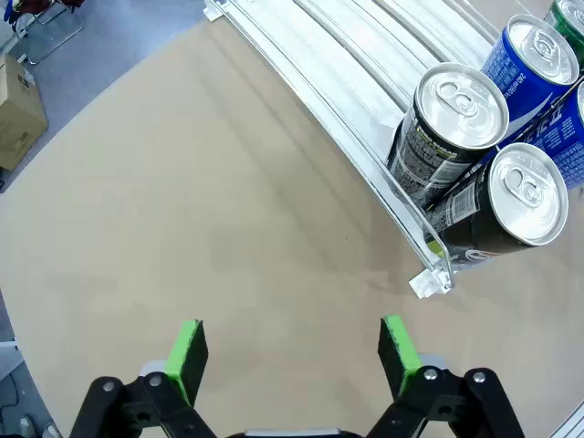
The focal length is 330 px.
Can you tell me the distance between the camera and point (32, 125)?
1314mm

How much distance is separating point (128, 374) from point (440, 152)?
0.311 metres

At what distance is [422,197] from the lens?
21.4cm

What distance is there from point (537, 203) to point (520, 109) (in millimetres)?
67

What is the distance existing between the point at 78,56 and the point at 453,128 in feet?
7.136

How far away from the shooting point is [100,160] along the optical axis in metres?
0.304

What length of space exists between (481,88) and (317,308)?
195mm

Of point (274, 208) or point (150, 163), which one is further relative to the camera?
point (150, 163)

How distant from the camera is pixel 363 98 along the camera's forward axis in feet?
0.905

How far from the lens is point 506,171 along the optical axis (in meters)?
0.133

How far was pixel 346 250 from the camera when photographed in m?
0.260

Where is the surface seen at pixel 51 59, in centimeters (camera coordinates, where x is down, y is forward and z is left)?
(-107.5, 155.7, 160.2)

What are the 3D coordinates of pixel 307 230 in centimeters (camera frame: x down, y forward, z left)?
(0.7, 26.6, -1.1)

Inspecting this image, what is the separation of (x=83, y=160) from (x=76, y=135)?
0.132 ft

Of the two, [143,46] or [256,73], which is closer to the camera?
[256,73]

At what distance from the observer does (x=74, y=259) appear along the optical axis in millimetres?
288

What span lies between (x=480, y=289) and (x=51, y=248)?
42.9 cm

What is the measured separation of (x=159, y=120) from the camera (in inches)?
11.92

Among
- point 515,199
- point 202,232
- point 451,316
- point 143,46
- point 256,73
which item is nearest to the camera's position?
point 515,199

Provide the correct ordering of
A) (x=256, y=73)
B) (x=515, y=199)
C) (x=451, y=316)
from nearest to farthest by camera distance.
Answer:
(x=515, y=199) < (x=451, y=316) < (x=256, y=73)

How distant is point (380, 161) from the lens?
0.851ft

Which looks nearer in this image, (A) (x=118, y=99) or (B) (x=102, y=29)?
(A) (x=118, y=99)

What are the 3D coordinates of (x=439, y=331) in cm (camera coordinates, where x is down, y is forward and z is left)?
(8.9, 23.8, -11.9)
